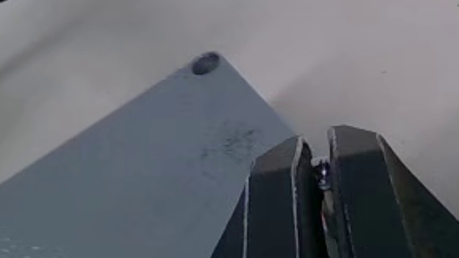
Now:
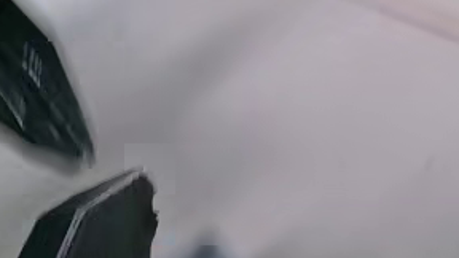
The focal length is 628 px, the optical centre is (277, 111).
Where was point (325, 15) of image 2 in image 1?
out of view
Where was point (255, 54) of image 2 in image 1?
out of view
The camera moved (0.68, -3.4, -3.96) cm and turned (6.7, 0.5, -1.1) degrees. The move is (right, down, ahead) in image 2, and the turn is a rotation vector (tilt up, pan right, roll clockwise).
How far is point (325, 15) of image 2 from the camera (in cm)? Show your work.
Same point in image 1: out of view, so can't triangulate
Estimated depth ≈ 36.1 cm
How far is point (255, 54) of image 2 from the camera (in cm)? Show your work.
Same point in image 1: out of view, so can't triangulate
Estimated depth ≈ 34.3 cm
